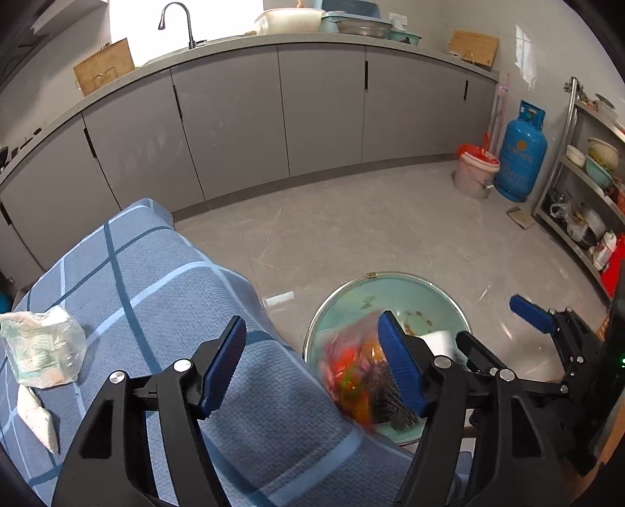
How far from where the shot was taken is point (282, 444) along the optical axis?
11.2 centimetres

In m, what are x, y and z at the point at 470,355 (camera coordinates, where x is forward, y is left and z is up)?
(0.127, -0.109, -0.068)

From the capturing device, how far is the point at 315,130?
1.001m

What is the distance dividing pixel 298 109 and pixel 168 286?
3.176ft

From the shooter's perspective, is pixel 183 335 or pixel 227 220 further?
pixel 227 220

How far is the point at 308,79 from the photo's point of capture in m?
0.813

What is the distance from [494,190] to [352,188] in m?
1.006

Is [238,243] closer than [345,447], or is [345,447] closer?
[345,447]

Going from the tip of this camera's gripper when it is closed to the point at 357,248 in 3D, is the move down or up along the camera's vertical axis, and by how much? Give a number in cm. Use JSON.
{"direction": "up", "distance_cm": 6.6}

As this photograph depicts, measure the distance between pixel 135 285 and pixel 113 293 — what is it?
0.033 metres

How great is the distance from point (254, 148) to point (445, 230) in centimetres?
92.6

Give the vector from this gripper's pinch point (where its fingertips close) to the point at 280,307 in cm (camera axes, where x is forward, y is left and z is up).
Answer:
(62.4, 9.4, -12.9)

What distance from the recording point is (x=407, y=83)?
931 millimetres

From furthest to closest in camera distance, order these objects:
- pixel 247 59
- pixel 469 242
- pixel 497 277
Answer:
1. pixel 469 242
2. pixel 497 277
3. pixel 247 59

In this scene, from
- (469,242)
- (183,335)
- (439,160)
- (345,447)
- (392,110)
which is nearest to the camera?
(345,447)

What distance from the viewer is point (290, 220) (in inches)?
40.67

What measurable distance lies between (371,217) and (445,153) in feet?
3.029

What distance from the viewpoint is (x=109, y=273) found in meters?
0.214

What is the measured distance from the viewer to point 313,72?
2.608 feet

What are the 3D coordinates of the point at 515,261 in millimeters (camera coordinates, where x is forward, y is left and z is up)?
(811, -951, -22)

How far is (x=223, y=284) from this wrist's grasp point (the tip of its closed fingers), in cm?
11.6

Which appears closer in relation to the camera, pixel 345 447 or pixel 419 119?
pixel 345 447

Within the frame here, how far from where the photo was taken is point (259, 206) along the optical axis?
1.114 m

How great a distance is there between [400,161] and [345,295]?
128.1cm

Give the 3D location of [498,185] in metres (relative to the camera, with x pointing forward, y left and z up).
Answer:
(1.171, -1.232, 0.464)

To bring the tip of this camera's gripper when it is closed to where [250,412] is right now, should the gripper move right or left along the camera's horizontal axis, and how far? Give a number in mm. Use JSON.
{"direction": "left", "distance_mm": 37}

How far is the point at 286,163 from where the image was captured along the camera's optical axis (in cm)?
107.9
